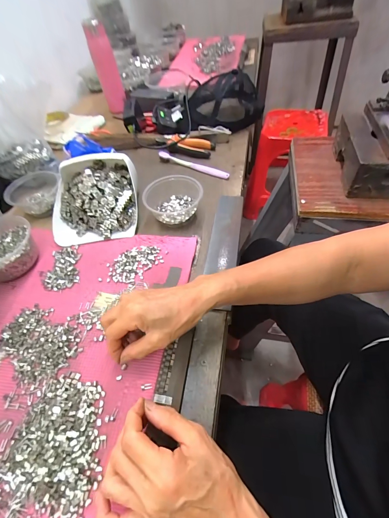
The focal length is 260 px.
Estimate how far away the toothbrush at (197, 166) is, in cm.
58.8
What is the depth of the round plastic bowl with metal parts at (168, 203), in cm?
49.0
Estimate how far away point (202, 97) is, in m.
0.647
